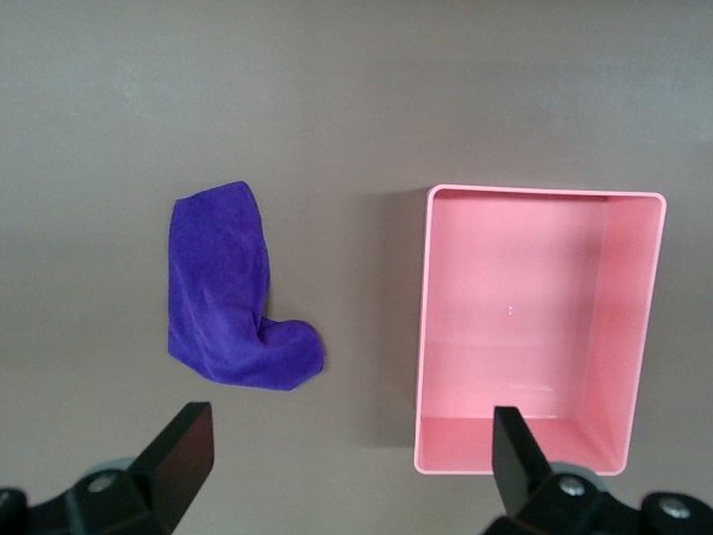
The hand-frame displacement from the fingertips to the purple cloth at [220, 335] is 0.185 meters to the left, 0.096 meters down and 0.391 meters forward.
